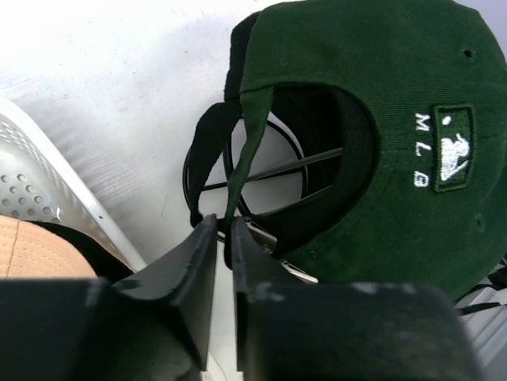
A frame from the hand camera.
- Taking the green hat near <394, 76> as reference, does the beige hat near <10, 247> lie to the right or left of it in the picture?
- Left
- To get to the green hat near <394, 76>, what vertical direction in the photo does the beige hat near <10, 247> need to move in?
- Up
- To be at the beige hat near <10, 247>, must the green hat near <394, 76> go farther from the camera or closer to it?
- Farther
